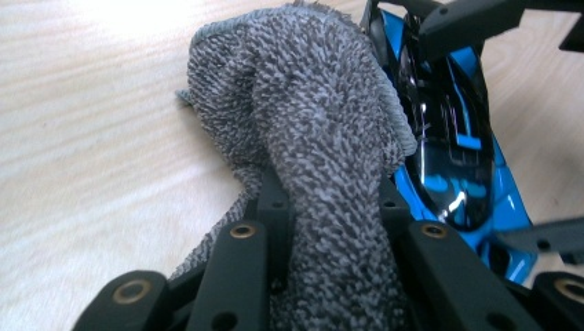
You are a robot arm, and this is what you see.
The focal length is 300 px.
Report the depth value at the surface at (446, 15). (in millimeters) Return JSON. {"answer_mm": 121}
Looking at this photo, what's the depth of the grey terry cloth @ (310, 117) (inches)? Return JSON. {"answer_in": 2.8}
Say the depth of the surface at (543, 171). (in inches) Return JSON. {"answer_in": 7.0}
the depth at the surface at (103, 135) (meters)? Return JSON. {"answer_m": 0.108}
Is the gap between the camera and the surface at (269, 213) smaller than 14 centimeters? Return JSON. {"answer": true}
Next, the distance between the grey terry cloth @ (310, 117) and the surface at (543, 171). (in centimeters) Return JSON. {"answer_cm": 18.2}
